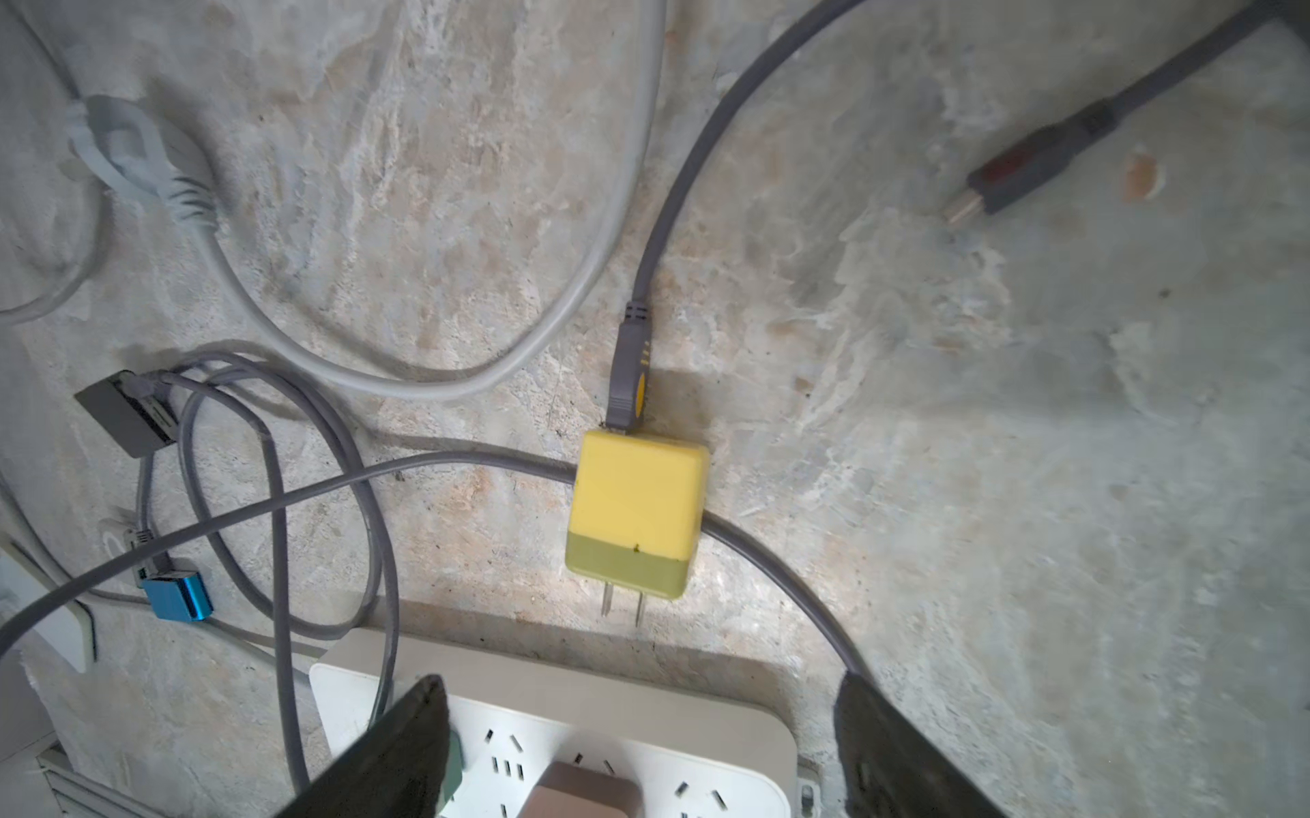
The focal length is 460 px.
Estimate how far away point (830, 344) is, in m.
0.14
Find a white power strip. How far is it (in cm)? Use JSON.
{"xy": [707, 754], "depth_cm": 16.7}
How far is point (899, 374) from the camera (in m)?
0.14
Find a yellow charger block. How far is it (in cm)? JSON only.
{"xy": [638, 489], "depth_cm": 14.5}
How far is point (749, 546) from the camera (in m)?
0.16
